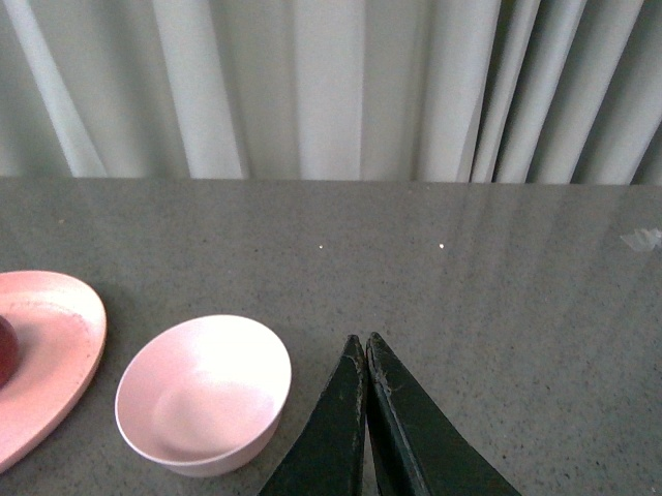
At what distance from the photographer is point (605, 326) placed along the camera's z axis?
0.390 m

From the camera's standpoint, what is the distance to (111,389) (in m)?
0.333

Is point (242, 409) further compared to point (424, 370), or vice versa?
point (424, 370)

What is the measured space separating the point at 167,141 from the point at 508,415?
59.3 cm

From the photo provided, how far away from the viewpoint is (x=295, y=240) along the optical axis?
1.671ft

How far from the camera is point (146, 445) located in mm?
271

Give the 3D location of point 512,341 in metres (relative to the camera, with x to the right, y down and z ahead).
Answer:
(0.165, 0.081, 0.374)

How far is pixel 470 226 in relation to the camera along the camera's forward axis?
536 millimetres

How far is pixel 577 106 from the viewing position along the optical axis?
0.551 meters

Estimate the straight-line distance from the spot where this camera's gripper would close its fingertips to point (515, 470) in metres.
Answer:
0.249

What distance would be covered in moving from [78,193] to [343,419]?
2.234 ft

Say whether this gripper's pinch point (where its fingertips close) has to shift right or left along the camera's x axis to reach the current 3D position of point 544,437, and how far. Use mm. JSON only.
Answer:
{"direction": "right", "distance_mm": 148}

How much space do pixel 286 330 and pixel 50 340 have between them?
0.213 meters

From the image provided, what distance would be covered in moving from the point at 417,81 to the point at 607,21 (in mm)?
227

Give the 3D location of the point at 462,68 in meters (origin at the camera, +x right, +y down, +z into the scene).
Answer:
(0.167, -0.234, 0.520)

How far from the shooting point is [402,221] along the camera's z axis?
54.7 cm

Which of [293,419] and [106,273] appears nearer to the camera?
[293,419]

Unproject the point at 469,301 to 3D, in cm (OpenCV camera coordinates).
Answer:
(14.0, 4.9, 41.8)

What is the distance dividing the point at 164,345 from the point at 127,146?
419 millimetres

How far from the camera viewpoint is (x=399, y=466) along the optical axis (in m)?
0.070

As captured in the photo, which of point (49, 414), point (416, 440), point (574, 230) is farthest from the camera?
point (574, 230)

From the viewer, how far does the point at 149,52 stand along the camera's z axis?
556 millimetres

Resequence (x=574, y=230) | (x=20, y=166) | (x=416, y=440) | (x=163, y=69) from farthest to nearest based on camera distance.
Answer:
1. (x=20, y=166)
2. (x=163, y=69)
3. (x=574, y=230)
4. (x=416, y=440)

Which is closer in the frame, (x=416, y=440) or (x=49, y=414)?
(x=416, y=440)

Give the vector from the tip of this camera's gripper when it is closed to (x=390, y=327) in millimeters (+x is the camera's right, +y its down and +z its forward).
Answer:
(48, 47, 288)

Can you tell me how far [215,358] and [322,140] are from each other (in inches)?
14.66

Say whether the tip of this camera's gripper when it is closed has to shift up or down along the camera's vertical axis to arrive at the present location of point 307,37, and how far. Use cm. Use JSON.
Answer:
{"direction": "up", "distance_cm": 29.6}
